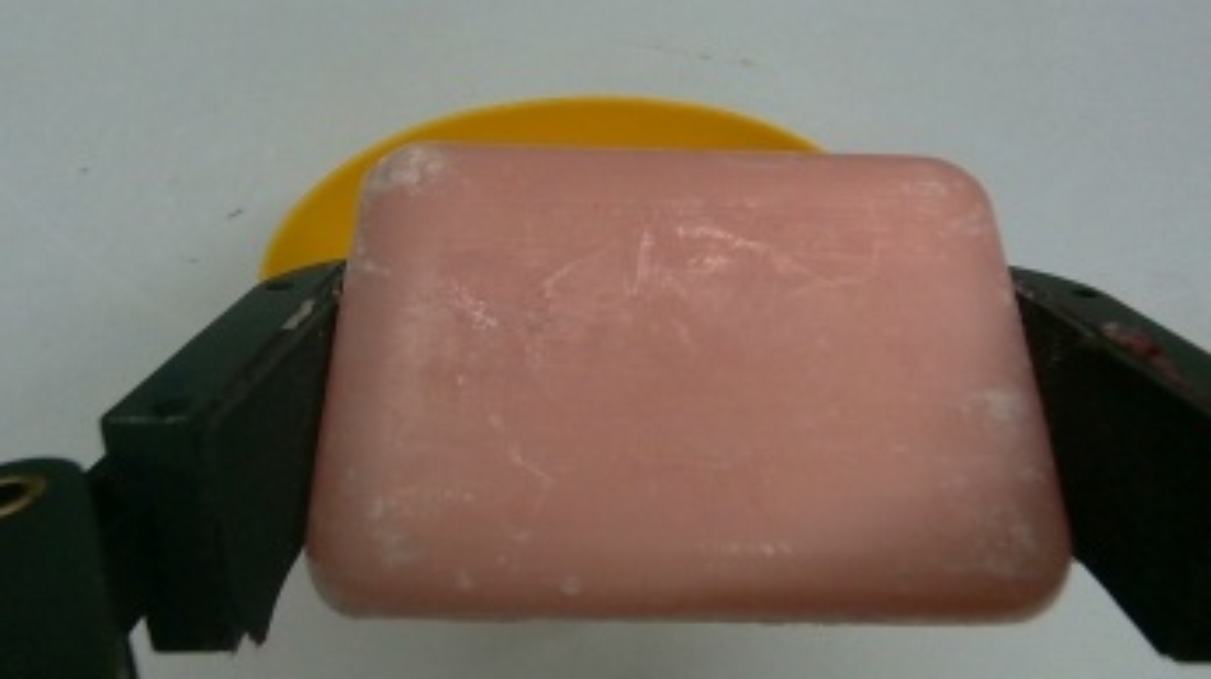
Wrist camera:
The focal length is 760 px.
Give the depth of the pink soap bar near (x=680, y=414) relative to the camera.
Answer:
74 millimeters, roughly.
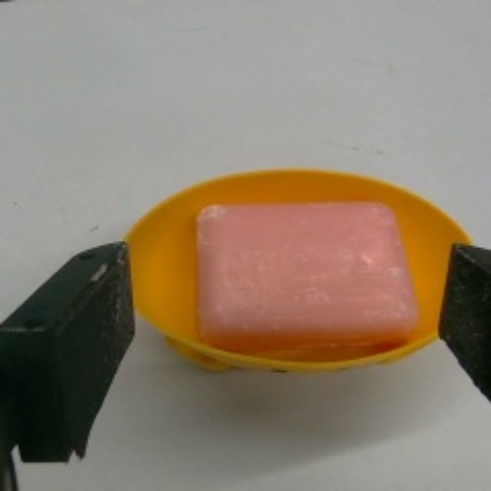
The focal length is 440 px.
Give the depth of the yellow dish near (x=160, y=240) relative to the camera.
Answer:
166 millimeters, roughly.
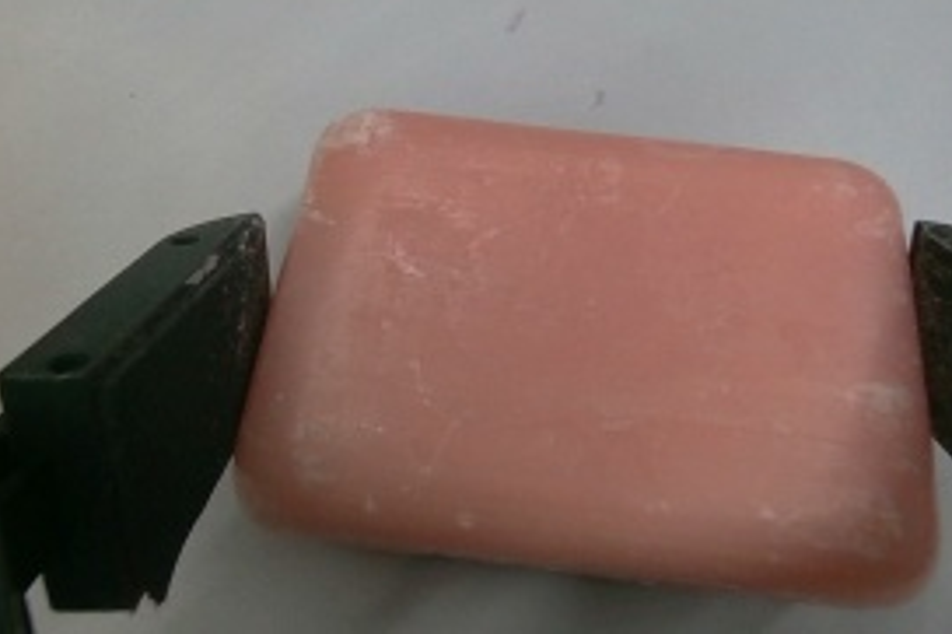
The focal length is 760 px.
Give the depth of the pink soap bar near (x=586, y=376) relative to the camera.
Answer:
77 millimeters, roughly.
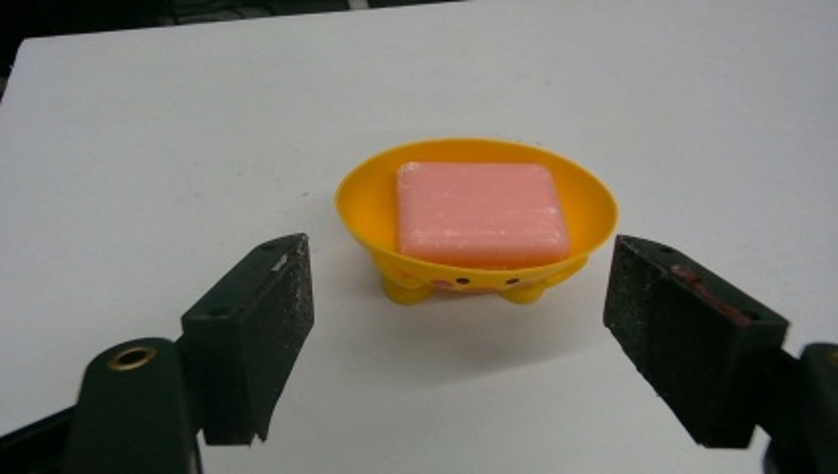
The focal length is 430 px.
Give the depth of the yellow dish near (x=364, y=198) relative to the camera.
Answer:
202 millimeters, roughly.
